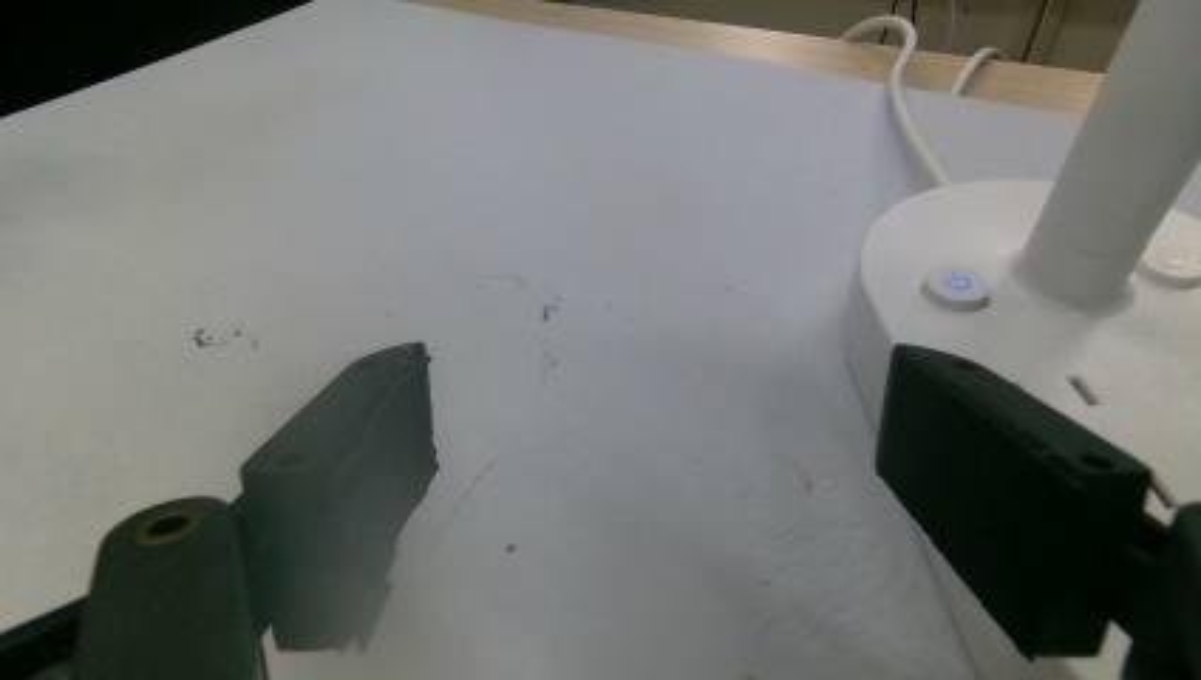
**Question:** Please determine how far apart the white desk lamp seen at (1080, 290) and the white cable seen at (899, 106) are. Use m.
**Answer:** 0.161 m

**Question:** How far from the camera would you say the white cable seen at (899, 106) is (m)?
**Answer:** 0.276 m

